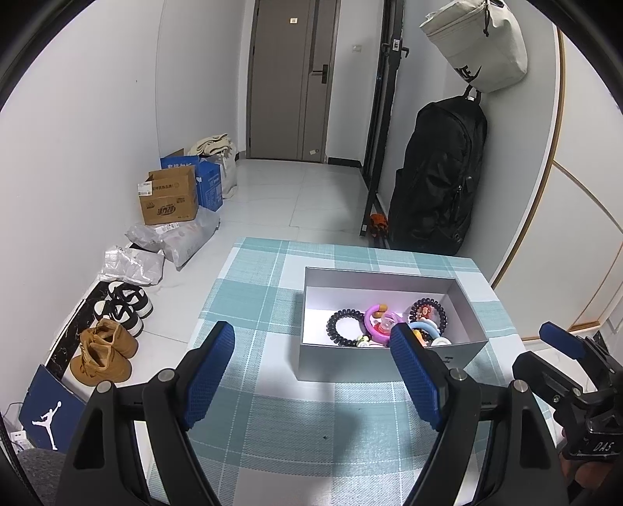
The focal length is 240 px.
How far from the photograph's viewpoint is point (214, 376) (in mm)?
81

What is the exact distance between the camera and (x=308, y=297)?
0.886 ft

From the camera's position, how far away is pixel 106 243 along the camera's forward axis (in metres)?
0.739

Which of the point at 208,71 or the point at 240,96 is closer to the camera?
the point at 208,71

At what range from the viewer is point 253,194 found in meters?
1.598

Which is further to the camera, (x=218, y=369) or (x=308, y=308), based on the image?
(x=308, y=308)

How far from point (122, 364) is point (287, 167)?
2.078 metres

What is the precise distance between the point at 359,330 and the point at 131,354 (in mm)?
730

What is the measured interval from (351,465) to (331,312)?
6.83 inches

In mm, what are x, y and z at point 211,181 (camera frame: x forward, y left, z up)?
(1196, 551, 469)

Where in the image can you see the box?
(389, 360)

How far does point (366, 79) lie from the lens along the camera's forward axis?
1.778 metres

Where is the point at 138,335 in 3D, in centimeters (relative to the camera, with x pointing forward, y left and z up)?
(64.2, 59.1, -23.9)

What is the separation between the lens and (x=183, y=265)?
949 mm

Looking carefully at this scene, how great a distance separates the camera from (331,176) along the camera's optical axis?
6.710ft

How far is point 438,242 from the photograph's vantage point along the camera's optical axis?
1.717 ft

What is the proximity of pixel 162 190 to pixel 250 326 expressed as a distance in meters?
0.944
